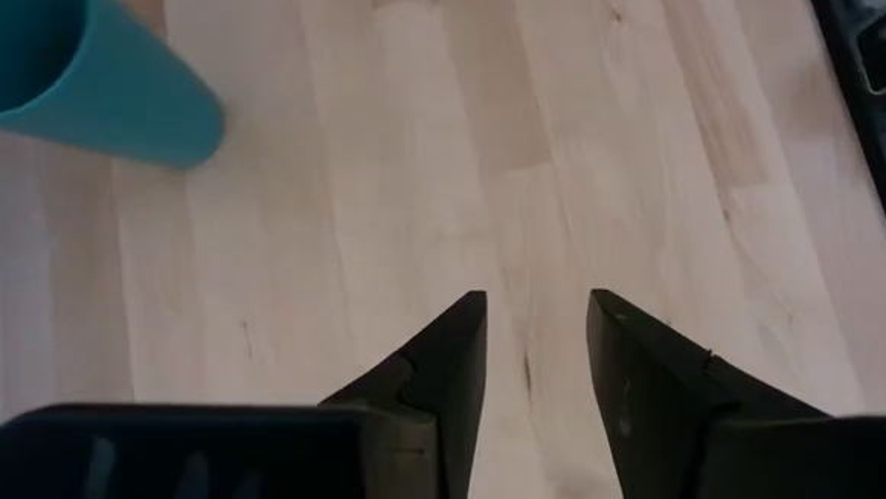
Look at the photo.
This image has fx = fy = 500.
For a straight-on approach to the teal-green cup at (102,93), shift the end effector 0.18 meters left and 0.04 meters up.
